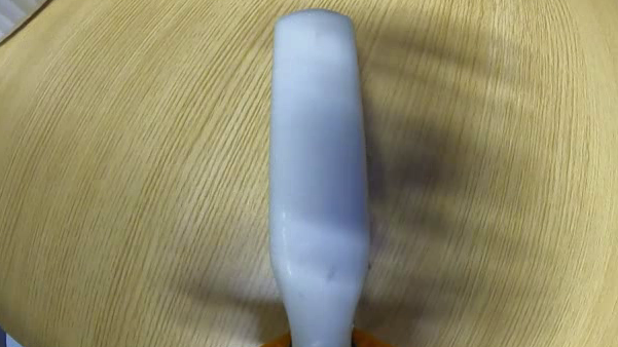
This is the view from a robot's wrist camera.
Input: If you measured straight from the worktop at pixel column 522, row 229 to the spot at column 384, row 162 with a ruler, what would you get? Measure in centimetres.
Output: 7.9 cm
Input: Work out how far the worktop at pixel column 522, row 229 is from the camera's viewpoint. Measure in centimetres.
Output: 14.0 cm
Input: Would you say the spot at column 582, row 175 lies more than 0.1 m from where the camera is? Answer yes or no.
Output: yes
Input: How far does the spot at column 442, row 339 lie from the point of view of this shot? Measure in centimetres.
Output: 13.1 cm
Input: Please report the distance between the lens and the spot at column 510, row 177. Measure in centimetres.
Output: 14.5 cm
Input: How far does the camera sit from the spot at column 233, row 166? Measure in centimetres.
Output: 15.2 cm
